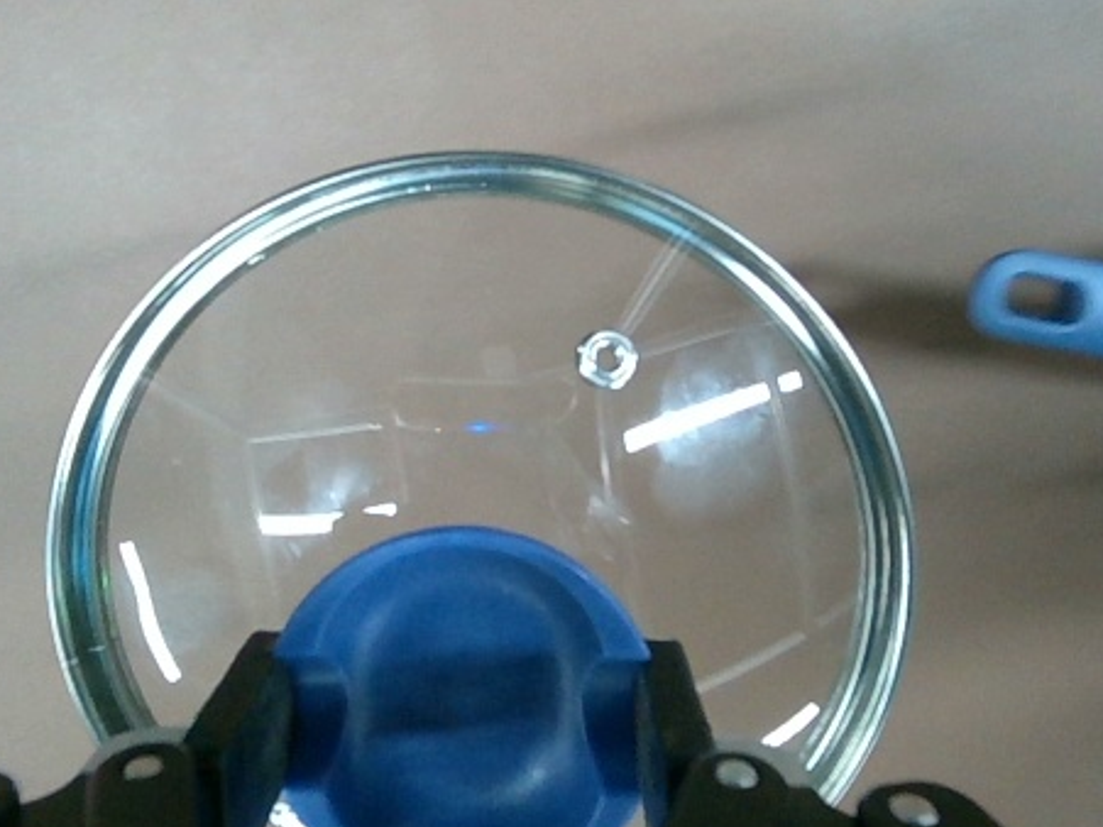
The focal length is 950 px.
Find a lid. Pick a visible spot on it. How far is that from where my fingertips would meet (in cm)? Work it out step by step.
Where the fingertips would meet: pixel (464, 719), depth ≈ 16.4 cm
Lid: pixel (519, 343), depth ≈ 38.5 cm
Ahead = object depth − fingertip depth = 38.5 − 16.4 = 22.1 cm
Right of the fingertips ≈ 0.9 cm
Down from the fingertips ≈ -6.9 cm
Distance = √(ahead² + right² + down²) = √(22.1² + 0.9² + (-6.9)²) = 23.2 cm
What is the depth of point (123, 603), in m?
0.198
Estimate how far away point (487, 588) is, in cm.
14.8
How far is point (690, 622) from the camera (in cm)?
41.5
